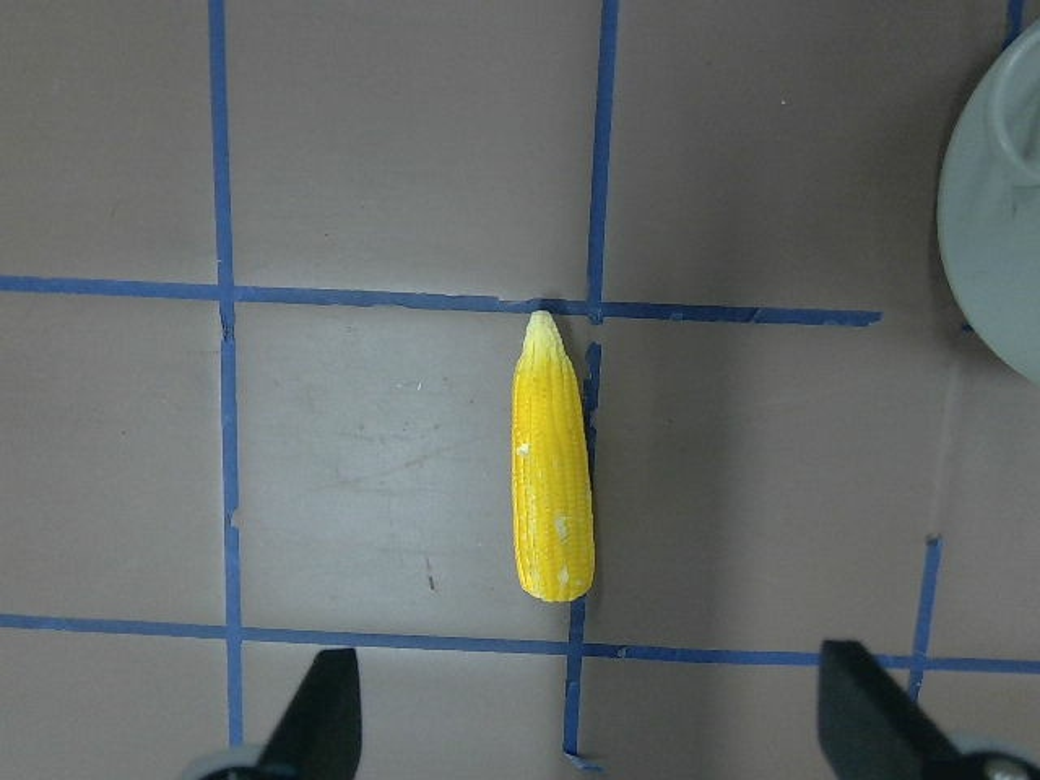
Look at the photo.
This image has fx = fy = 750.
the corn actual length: 0.181 m.
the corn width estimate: 0.045 m.
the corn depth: 0.455 m.
